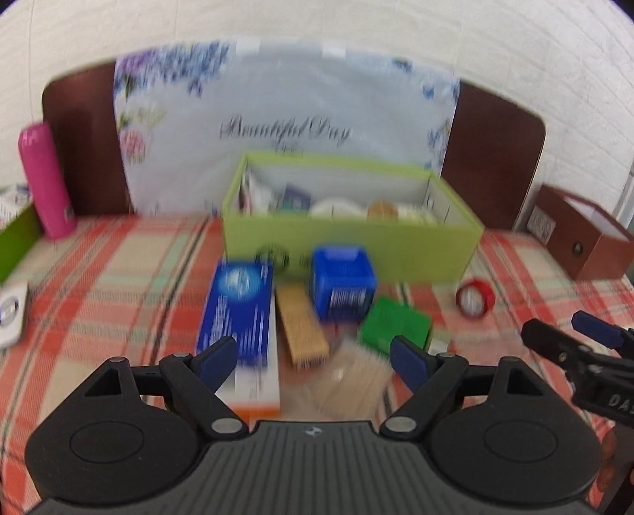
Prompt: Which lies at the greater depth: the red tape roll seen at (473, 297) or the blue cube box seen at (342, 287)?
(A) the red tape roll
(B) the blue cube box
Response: (A) the red tape roll

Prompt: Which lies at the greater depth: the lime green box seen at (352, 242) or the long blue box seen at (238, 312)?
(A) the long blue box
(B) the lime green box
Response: (B) the lime green box

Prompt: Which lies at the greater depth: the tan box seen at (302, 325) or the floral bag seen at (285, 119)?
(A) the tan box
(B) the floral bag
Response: (B) the floral bag

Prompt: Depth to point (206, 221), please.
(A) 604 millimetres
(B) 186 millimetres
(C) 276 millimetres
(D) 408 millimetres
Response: (D) 408 millimetres

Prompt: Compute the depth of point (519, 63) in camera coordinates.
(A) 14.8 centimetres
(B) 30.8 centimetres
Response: (B) 30.8 centimetres

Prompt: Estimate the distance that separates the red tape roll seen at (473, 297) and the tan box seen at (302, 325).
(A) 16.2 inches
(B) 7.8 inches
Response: (B) 7.8 inches

